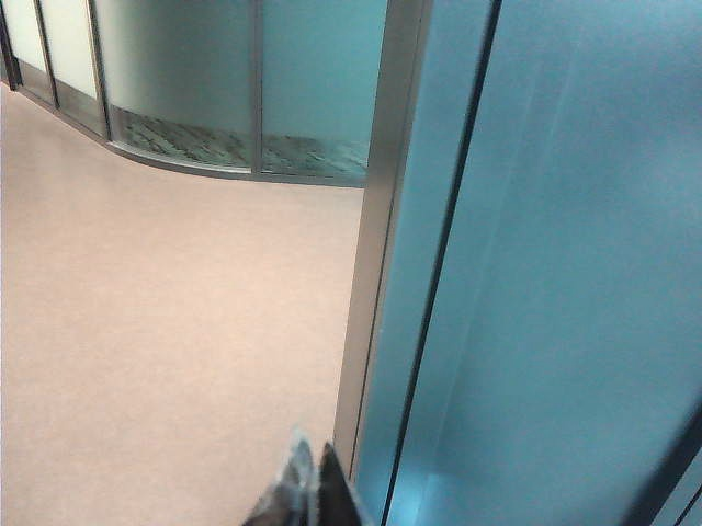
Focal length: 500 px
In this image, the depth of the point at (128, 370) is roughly 1.31 m.
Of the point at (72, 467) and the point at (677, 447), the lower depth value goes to the point at (677, 447).
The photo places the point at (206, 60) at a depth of 2.37 m.
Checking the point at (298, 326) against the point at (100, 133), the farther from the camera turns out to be the point at (100, 133).
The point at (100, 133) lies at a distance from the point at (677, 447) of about 2.95 m.
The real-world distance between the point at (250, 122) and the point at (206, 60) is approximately 0.34 m.
